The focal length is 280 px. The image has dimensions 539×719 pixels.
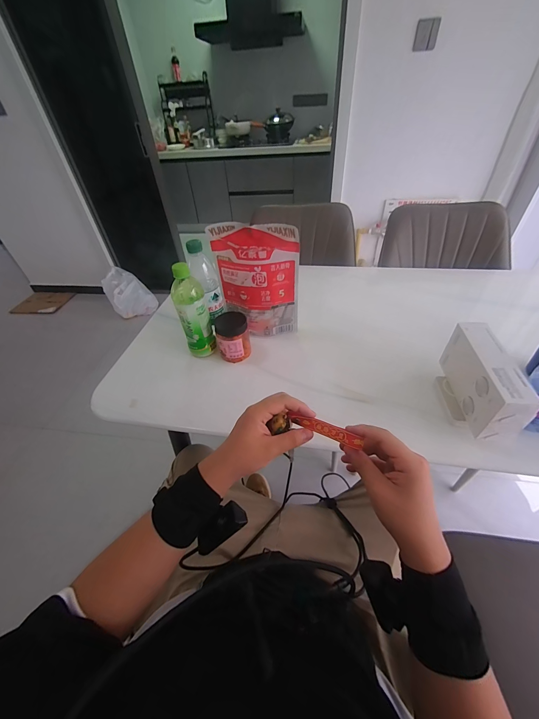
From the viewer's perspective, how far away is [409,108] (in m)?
1.521

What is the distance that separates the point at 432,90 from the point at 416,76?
0.382ft

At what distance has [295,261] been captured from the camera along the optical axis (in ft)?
1.875

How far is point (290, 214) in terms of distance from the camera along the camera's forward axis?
1.045m

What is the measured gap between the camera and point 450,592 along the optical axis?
0.910 feet

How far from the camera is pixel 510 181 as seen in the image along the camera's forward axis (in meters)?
1.597

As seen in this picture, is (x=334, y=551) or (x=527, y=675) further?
(x=527, y=675)

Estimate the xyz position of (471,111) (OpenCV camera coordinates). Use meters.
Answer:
(1.081, -1.326, 1.502)

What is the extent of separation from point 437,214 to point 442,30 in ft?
3.611

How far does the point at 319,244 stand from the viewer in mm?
1053

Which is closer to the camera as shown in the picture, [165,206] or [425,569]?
[425,569]

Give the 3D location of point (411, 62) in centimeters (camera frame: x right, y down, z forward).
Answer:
(69.9, -146.2, 138.4)

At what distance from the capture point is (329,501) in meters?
0.607

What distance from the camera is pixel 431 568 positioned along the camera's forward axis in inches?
10.85

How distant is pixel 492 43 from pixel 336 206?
1.286m

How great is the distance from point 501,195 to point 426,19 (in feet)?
3.123

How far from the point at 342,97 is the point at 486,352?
166.2 cm

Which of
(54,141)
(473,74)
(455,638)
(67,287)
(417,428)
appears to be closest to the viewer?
(455,638)

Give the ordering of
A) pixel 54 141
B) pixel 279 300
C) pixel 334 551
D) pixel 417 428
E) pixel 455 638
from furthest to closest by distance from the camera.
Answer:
1. pixel 54 141
2. pixel 279 300
3. pixel 417 428
4. pixel 334 551
5. pixel 455 638

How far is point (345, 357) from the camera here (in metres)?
0.655

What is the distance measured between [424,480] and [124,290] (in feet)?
7.200

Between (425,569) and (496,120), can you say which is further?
(496,120)

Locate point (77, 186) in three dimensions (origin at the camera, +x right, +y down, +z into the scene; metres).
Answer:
(-1.278, -1.148, 1.870)
